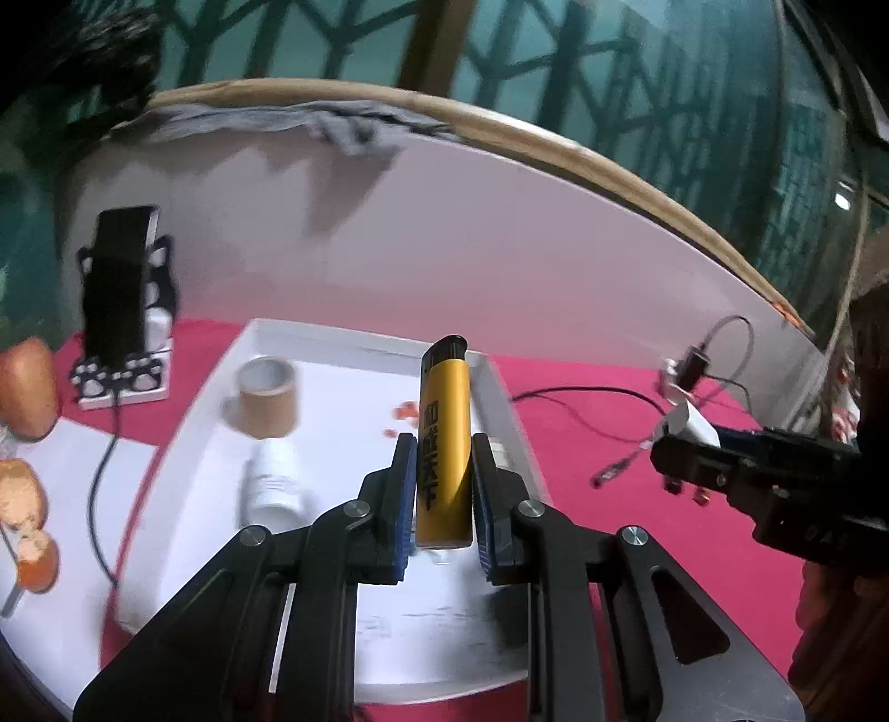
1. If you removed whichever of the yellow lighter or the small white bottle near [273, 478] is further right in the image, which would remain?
the small white bottle
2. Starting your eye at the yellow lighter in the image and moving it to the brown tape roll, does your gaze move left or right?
left
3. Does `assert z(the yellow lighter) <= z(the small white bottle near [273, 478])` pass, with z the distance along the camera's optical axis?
yes
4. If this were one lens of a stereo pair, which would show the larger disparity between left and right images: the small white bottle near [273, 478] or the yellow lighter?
the yellow lighter
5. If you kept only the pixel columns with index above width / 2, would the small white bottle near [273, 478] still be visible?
no
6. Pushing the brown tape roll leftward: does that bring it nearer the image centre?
no
